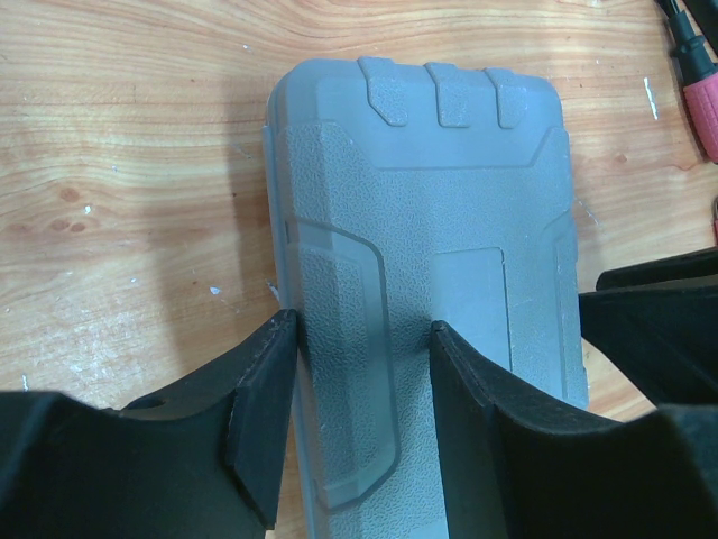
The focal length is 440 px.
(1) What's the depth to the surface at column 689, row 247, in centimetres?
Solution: Close to 28.0 centimetres.
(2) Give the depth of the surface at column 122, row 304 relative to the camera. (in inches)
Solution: 6.1 inches from the camera.
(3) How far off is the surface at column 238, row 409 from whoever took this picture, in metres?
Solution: About 0.079 metres.
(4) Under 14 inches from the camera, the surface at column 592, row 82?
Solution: Yes
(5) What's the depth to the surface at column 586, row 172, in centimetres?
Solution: Its depth is about 24.4 centimetres.
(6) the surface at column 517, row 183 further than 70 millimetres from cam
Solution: Yes
